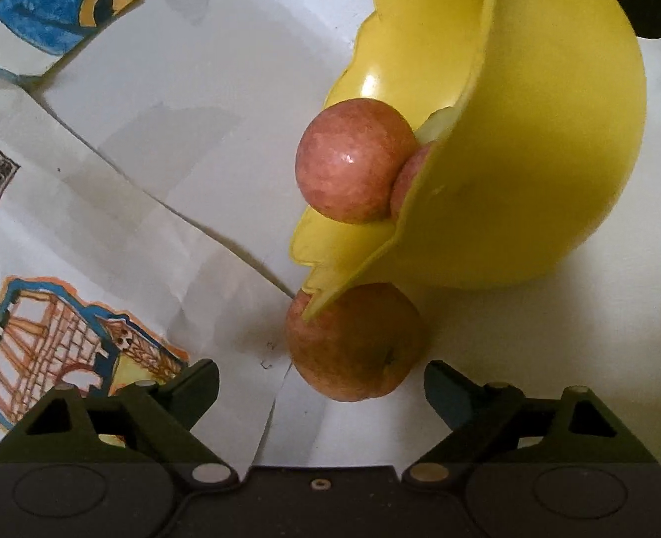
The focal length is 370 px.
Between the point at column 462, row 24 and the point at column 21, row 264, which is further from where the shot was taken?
The point at column 462, row 24.
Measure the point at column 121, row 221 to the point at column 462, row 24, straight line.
~8.5 inches.
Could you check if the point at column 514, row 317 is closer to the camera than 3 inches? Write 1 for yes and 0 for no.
0
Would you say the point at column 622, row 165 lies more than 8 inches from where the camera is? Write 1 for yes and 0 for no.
0
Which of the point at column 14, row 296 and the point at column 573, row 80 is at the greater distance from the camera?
The point at column 14, row 296.
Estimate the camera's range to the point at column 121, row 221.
~6.1 inches.
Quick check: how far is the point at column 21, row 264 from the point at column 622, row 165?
~9.1 inches.
